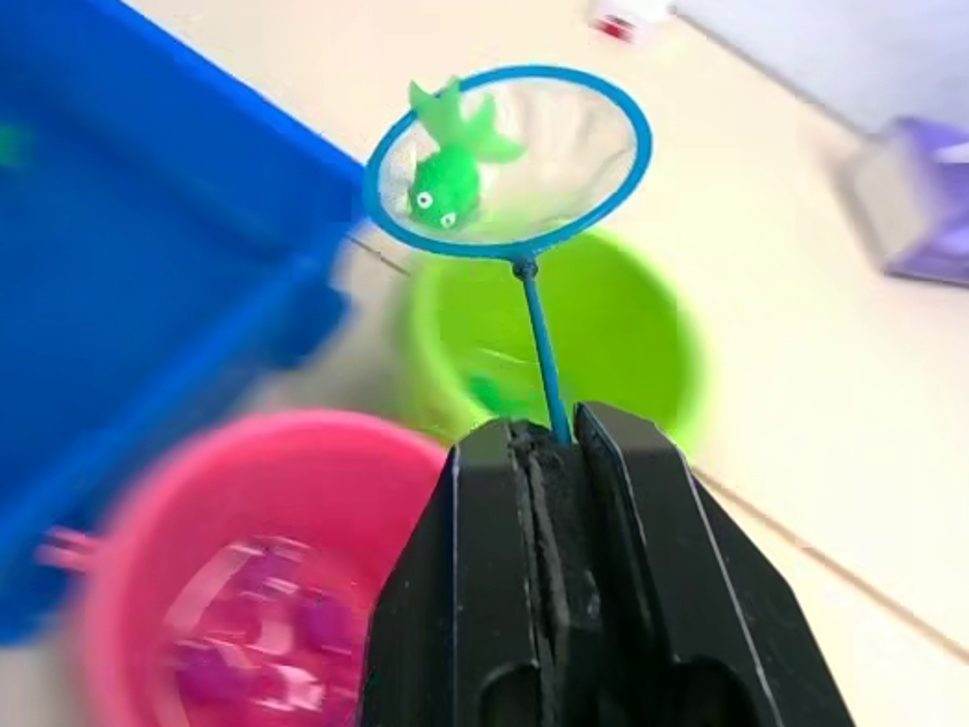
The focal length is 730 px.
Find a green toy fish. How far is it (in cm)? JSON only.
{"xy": [448, 185], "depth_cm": 19.2}
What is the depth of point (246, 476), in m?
0.21
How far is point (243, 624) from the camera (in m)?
0.23
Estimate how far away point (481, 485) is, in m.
0.07
